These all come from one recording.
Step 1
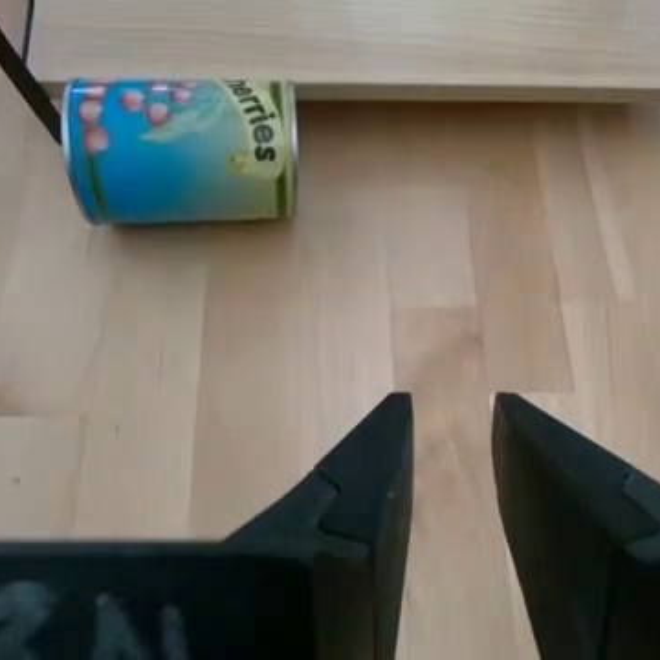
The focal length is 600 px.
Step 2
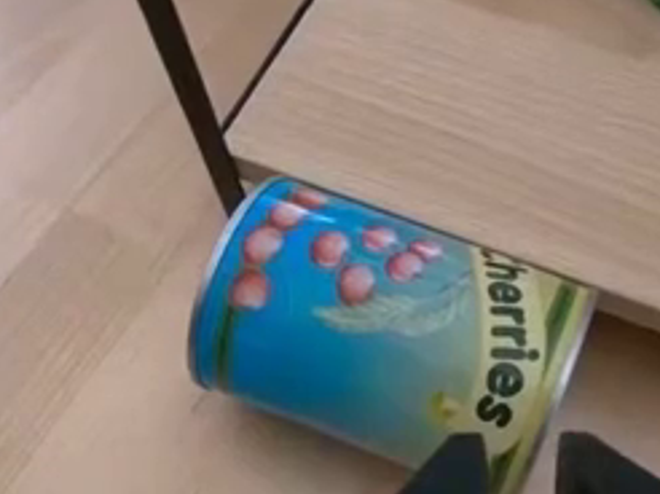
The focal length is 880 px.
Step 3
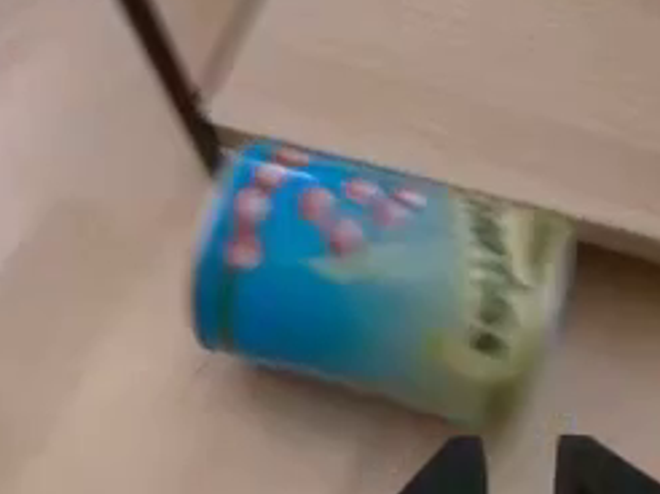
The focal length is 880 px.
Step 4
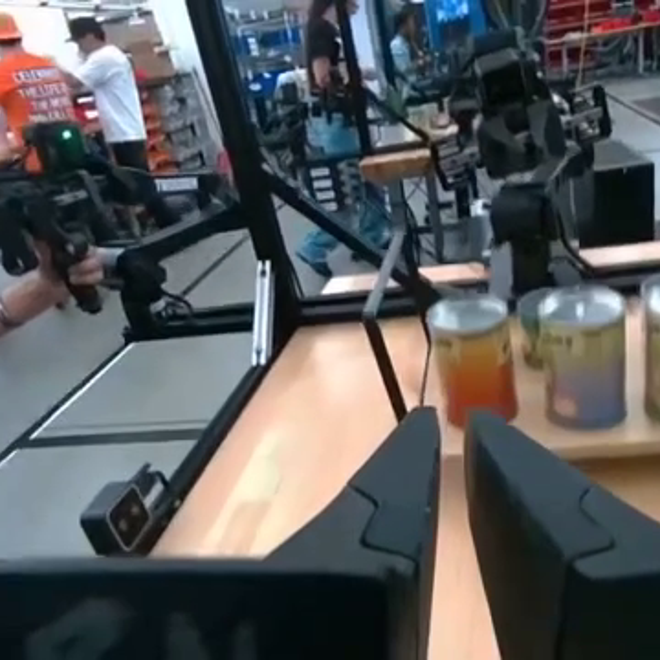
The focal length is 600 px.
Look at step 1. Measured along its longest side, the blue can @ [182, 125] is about 3.9 inches.
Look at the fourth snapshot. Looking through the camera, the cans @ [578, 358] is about 18.1 inches away.
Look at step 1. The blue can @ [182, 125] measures 2.5 inches across.
